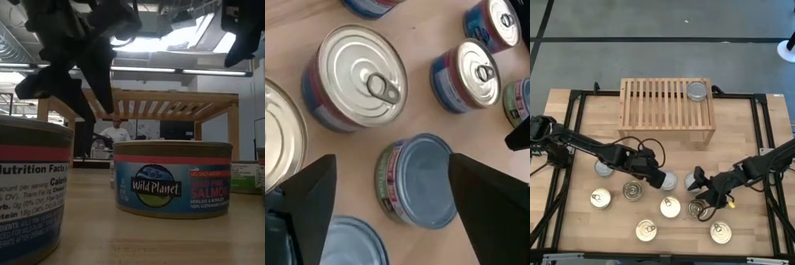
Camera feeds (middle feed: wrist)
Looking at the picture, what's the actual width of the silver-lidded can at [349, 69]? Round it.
That'd be about 0.09 metres.

